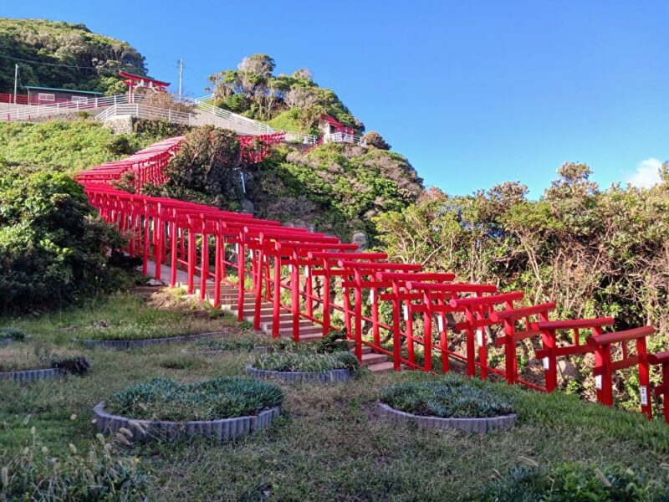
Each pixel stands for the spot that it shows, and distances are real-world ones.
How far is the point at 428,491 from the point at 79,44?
60150 mm

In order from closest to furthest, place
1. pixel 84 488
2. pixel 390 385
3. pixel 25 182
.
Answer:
pixel 84 488, pixel 390 385, pixel 25 182

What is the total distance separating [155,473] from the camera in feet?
11.6

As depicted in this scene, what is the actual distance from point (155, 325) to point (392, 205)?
20.3 metres

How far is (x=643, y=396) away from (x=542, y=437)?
2.17 m

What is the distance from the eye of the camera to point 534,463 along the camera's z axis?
3051 mm

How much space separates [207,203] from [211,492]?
19.5 metres

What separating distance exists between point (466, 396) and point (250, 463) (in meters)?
2.38

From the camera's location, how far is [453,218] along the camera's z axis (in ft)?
37.6

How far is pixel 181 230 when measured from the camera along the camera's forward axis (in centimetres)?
1445

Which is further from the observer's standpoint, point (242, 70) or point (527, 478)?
point (242, 70)

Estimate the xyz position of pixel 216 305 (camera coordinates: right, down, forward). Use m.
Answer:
(-2.38, 1.10, 11.37)

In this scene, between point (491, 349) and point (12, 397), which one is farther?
point (491, 349)

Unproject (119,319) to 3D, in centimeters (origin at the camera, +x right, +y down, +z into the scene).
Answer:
(-394, 125, 1033)

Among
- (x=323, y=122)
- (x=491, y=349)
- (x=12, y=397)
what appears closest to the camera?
(x=12, y=397)

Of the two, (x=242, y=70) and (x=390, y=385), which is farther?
(x=242, y=70)

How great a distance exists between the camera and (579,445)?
4.25m

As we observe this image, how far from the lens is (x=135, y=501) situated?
9.79ft

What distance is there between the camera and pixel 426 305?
318 inches

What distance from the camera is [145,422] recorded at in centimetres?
425

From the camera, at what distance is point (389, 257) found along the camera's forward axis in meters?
12.6

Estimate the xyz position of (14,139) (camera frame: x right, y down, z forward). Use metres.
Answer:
(-17.46, -6.09, 30.83)

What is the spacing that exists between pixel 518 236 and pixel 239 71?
42841mm
